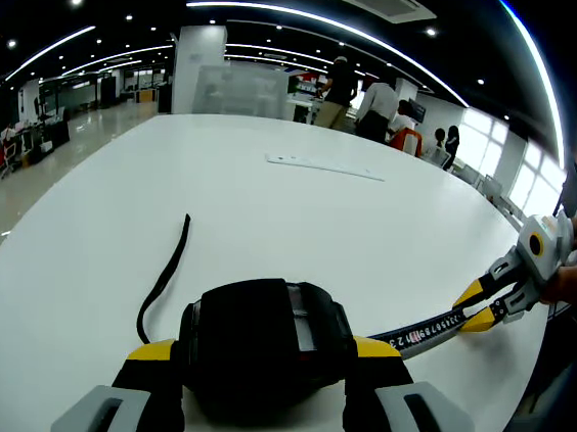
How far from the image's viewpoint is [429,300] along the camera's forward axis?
197mm

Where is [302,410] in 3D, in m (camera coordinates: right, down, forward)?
(0.012, 0.126, 0.099)

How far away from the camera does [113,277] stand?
145mm

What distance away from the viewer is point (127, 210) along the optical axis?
223 millimetres

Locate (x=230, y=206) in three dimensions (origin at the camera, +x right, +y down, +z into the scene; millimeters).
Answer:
(-73, -12, 269)

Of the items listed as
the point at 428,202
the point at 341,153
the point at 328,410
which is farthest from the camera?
the point at 341,153

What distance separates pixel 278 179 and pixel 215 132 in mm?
319

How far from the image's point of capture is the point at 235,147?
45.8cm

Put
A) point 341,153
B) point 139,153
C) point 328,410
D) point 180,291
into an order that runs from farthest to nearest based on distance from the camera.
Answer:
1. point 341,153
2. point 139,153
3. point 180,291
4. point 328,410

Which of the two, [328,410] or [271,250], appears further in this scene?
[271,250]

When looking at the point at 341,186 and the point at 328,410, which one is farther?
the point at 341,186

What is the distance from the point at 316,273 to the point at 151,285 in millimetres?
155

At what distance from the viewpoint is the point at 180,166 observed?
0.342 meters

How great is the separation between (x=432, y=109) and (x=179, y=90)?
21.834 feet

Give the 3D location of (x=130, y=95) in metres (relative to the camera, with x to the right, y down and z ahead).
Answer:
(-3.977, -3.282, 3.848)

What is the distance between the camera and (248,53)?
4.962 metres

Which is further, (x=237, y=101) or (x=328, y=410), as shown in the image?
(x=237, y=101)

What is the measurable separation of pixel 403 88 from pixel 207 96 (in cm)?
668.6

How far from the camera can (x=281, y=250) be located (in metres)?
0.221

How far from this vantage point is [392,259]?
0.244 m

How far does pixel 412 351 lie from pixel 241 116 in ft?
2.902

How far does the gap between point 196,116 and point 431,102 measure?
280.52 inches

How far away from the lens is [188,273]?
17.4 centimetres
